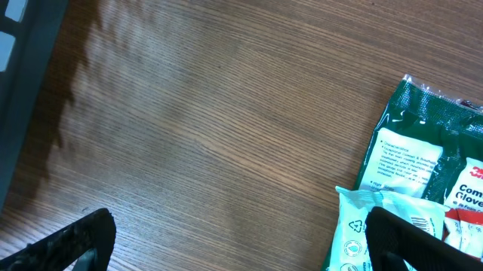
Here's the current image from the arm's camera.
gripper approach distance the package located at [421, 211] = 3 inches
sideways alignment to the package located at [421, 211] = Right: 5 inches
